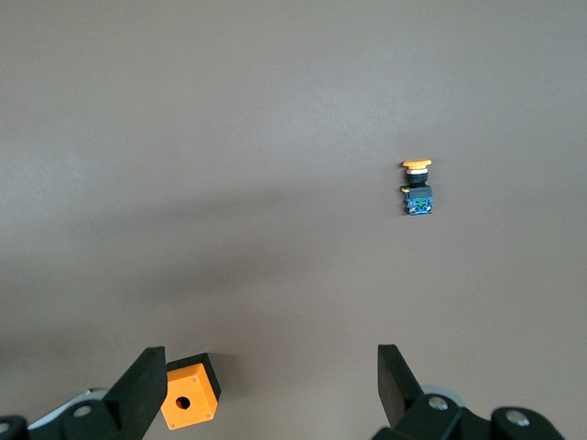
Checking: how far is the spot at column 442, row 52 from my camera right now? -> 0.499 metres
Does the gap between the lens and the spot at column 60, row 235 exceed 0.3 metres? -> Yep
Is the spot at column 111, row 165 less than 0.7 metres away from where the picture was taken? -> Yep
